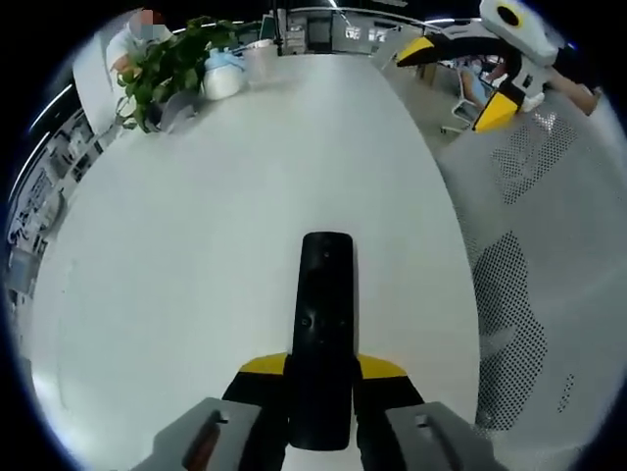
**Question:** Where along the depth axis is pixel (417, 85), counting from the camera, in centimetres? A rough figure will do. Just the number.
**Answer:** 250

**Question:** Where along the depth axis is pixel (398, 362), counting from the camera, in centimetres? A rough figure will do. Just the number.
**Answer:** 12

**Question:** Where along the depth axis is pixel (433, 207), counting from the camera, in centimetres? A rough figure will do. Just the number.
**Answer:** 19

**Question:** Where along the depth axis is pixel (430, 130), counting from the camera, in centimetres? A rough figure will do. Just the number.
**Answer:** 166

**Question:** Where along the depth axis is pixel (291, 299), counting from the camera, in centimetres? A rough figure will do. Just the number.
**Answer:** 14

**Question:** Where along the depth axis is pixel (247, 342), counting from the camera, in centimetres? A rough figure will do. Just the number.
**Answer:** 13

